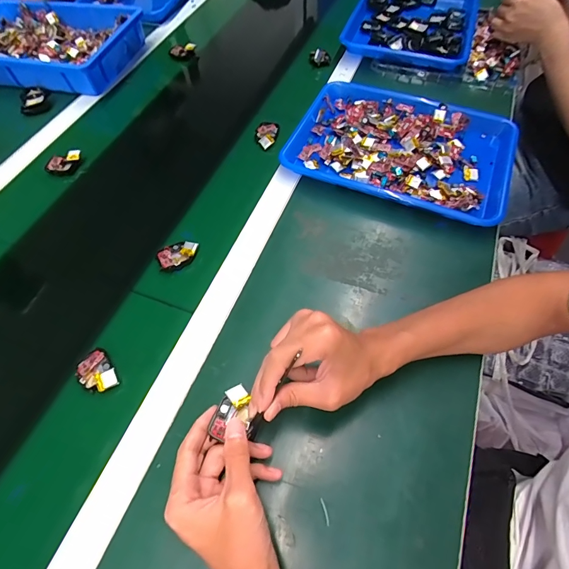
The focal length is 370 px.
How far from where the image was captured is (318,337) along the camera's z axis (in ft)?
1.023

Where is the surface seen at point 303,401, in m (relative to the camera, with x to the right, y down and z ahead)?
(0.017, 0.104, 0.331)

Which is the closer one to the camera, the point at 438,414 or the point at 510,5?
the point at 438,414

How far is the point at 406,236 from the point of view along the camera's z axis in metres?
0.526

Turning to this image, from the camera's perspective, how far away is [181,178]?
154.9cm

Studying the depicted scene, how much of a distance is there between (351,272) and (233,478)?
0.289 m

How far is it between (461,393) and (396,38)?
27.00 inches

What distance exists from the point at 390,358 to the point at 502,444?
48.4 centimetres

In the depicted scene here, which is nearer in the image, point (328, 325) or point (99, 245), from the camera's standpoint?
point (328, 325)

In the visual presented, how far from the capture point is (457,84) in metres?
0.714

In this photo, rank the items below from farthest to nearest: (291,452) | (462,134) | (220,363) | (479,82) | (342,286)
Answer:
(479,82) > (462,134) > (342,286) > (220,363) > (291,452)

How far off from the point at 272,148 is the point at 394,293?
0.330 meters

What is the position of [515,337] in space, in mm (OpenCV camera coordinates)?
(249, 57, 401)

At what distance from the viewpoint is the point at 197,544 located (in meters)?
0.288

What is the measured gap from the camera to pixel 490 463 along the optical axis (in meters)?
0.443

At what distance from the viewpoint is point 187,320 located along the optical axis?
1.541 ft

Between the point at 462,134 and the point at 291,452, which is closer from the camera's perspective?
the point at 291,452

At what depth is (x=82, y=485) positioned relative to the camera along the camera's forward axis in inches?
15.67

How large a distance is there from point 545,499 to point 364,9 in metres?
0.919

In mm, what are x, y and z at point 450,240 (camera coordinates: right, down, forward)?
(230, -61, 515)

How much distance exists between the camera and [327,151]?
1.928 feet

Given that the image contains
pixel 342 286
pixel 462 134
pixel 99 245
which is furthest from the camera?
pixel 99 245

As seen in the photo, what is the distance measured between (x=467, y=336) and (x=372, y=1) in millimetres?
806
